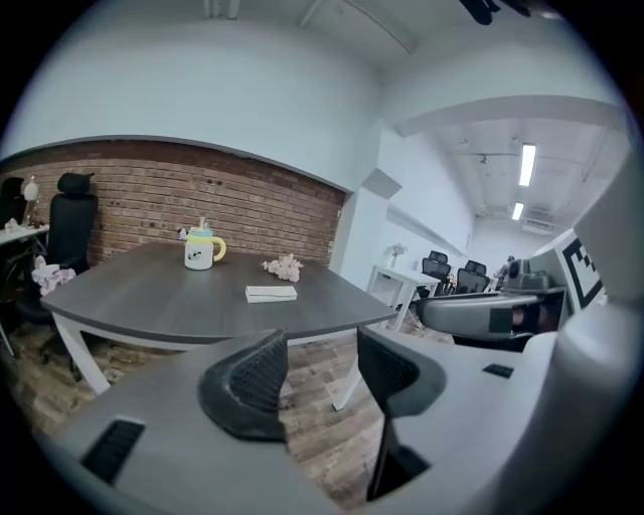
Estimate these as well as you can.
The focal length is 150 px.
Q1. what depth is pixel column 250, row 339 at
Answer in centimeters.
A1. Close to 7.2 cm.

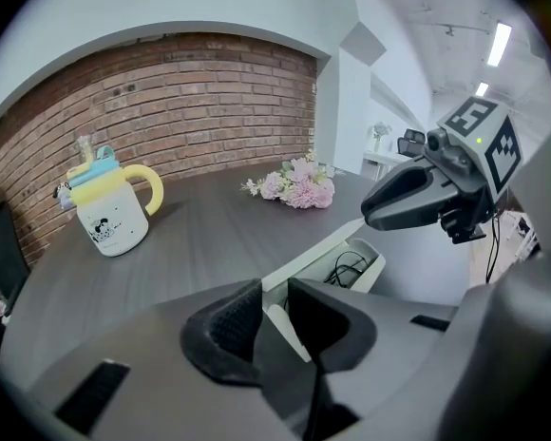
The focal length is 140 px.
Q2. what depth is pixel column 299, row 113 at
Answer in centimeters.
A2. Close to 76.5 cm.

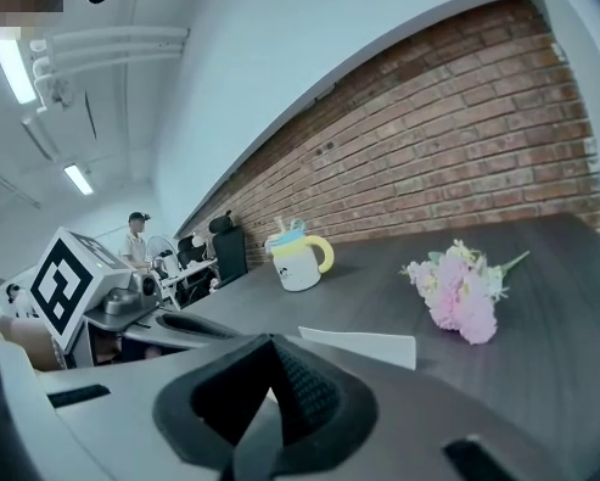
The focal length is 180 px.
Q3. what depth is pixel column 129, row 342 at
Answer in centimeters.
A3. Close to 8.3 cm.

